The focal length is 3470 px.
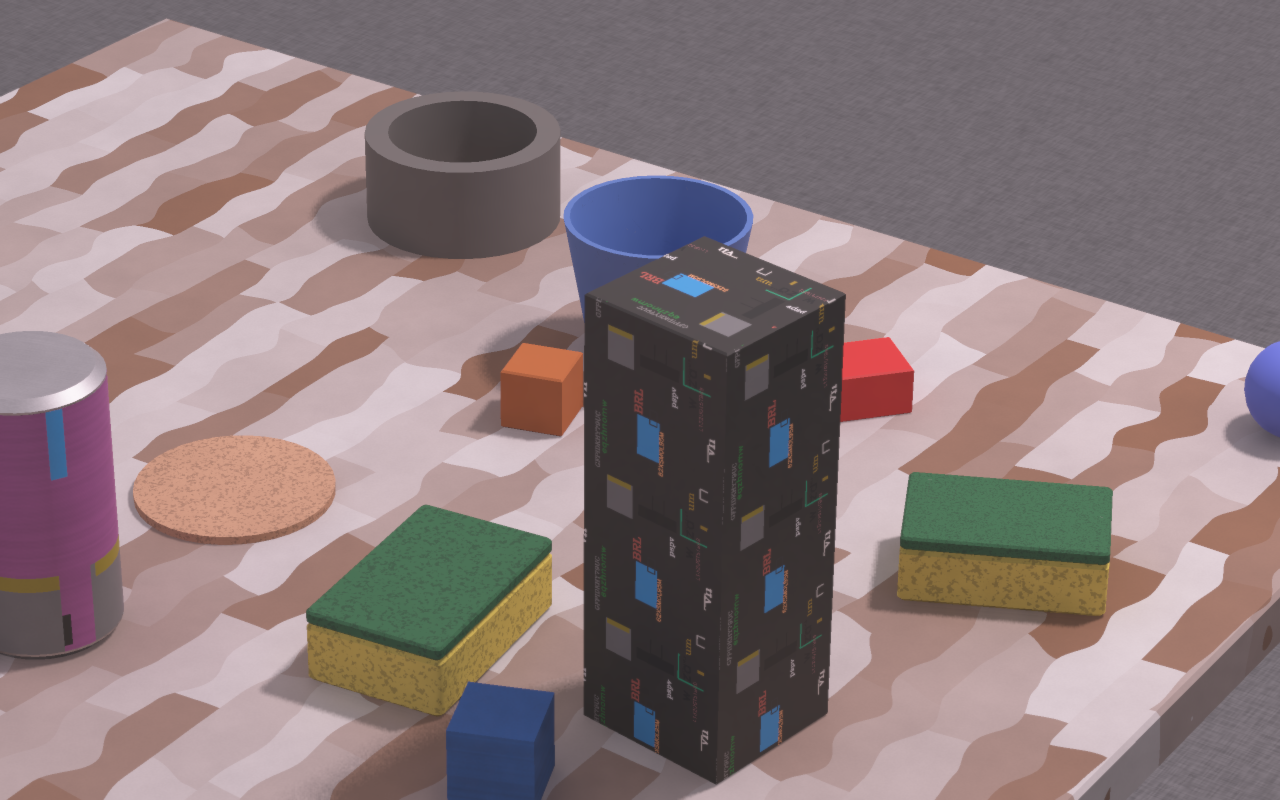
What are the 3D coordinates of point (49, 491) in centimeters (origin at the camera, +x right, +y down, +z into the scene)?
(-23.5, 3.6, 138.4)

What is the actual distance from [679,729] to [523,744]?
7.0cm

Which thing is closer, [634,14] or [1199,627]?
[1199,627]

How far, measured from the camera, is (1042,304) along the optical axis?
171.2cm

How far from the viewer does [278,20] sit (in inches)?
155.66

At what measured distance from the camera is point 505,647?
4.688ft

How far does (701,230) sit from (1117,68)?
7.453 ft

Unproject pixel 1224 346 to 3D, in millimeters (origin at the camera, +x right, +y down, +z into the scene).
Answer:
(282, -26, 1675)

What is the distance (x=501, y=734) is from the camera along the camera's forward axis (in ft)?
4.33

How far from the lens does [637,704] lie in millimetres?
1366

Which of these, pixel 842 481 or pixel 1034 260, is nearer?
pixel 842 481

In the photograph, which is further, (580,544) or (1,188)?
(1,188)

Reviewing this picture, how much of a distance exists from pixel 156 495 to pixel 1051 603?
0.40 meters

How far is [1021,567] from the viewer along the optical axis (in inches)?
57.22

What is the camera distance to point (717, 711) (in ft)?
4.38

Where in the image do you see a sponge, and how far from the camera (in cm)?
[1005,544], 145.1 cm

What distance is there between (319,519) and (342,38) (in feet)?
8.00

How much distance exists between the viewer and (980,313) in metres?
1.70
